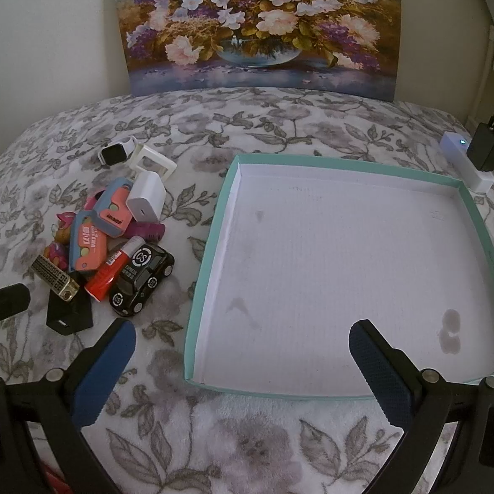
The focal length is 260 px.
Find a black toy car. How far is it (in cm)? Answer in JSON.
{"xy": [142, 281], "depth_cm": 20.5}
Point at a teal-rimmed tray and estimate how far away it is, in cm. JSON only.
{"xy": [213, 250], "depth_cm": 21.2}
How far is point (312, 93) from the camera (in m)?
0.424
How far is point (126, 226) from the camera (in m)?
0.244
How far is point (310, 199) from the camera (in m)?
0.260
